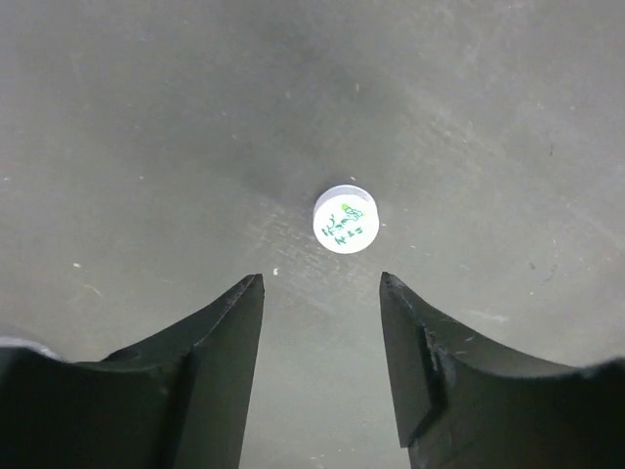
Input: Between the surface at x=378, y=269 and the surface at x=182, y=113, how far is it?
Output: 11.7 cm
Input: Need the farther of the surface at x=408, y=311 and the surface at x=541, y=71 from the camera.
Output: the surface at x=541, y=71
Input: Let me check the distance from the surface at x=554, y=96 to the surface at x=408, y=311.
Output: 11.6 cm
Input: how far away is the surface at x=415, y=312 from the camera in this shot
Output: 10.3 cm
